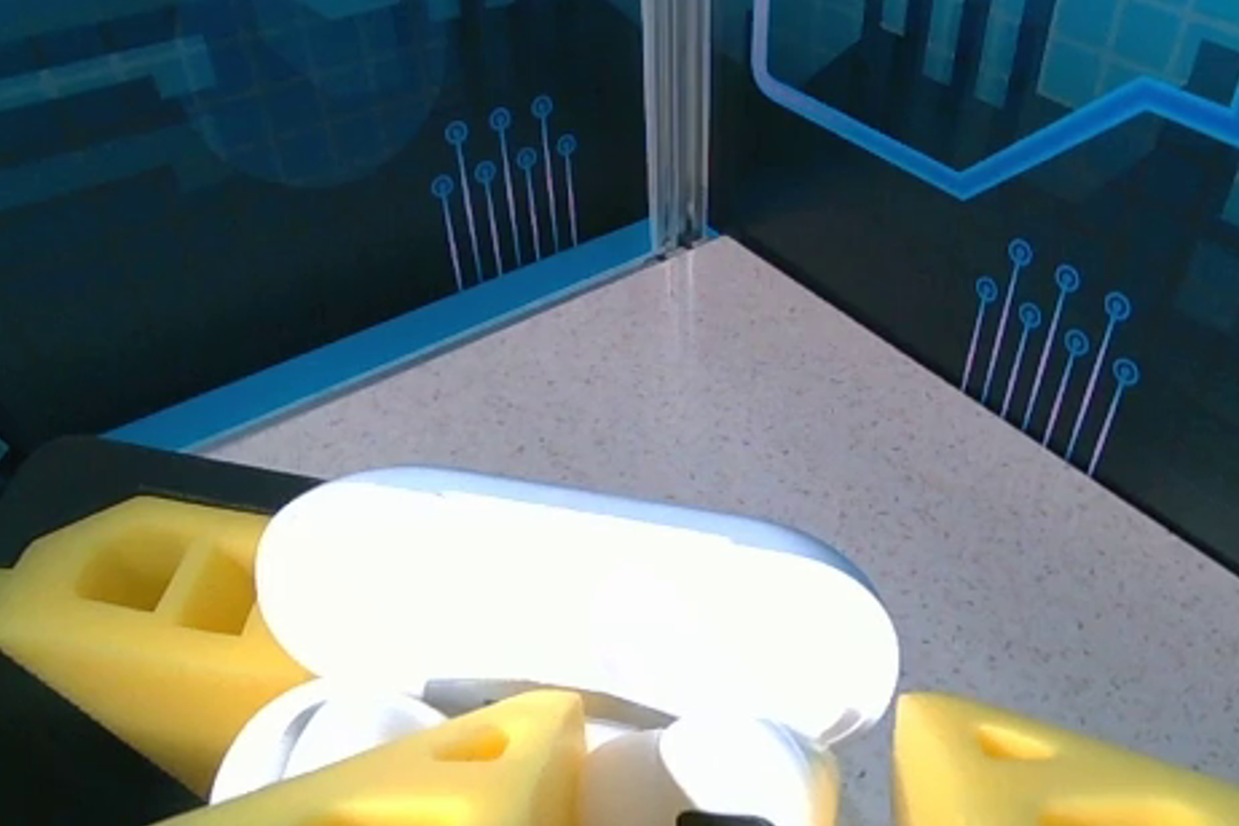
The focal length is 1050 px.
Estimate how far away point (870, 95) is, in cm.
73.3
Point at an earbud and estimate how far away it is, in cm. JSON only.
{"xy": [714, 805], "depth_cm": 8.6}
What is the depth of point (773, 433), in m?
0.72
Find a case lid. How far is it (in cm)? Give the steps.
Position in the image: (406, 577)
Opposite edges: (259, 562), (893, 635)
Size in pixels = sqrt((893 - 259)**2 + (635 - 562)**2) = 638 px
Physical size ~ 6.0 cm
Depth = focal length * physical size / size in pixels = 1050 * 6.0 / 638 = 9.9 cm
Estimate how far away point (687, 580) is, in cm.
9.5
